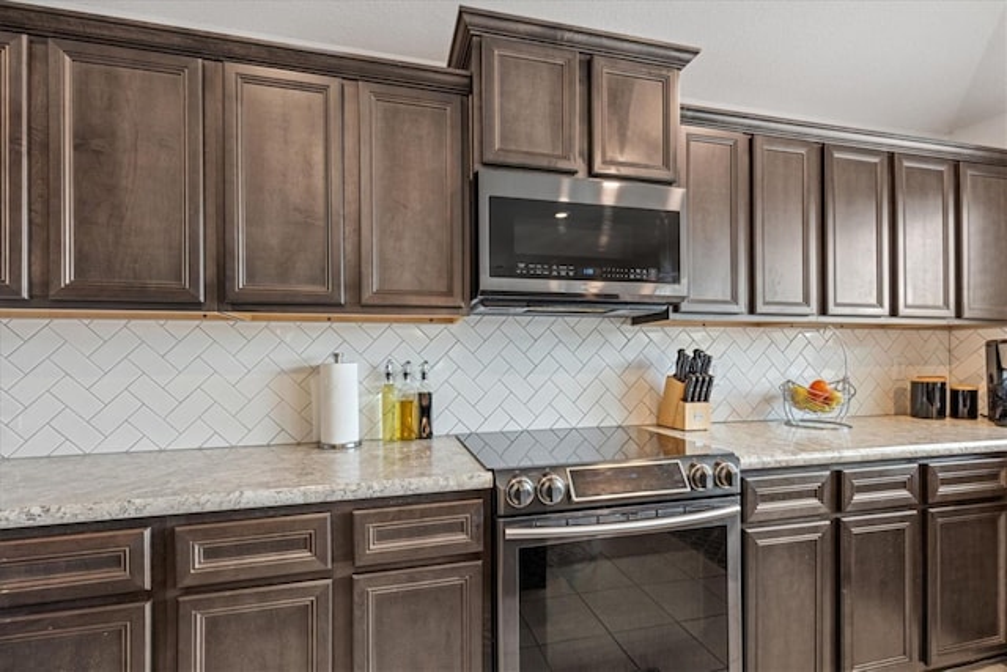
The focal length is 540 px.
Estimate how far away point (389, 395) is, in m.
2.16
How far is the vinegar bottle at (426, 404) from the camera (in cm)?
216.6
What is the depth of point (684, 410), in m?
2.37
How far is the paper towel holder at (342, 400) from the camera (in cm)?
197.4
